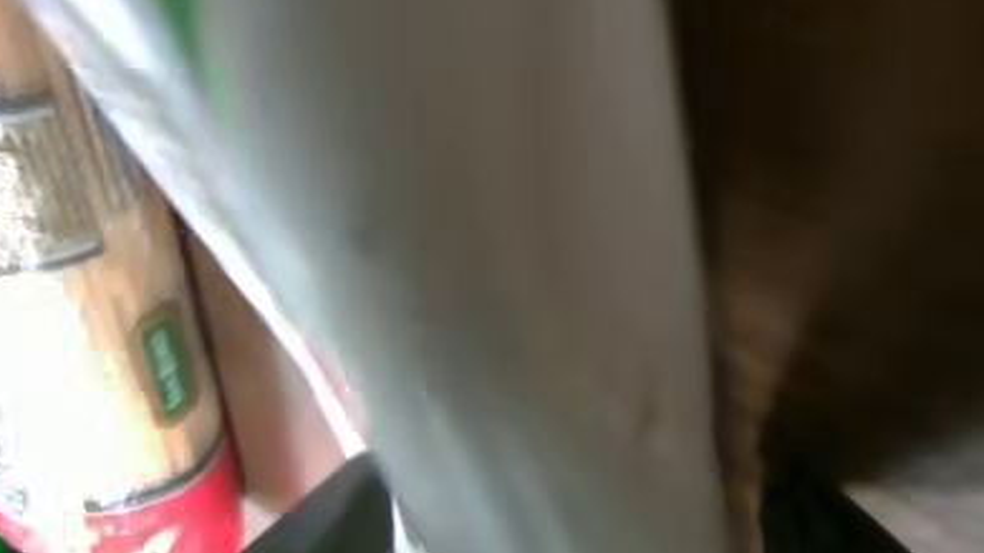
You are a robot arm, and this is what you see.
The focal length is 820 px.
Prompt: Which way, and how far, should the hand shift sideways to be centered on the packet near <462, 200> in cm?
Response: left by 1.1 cm

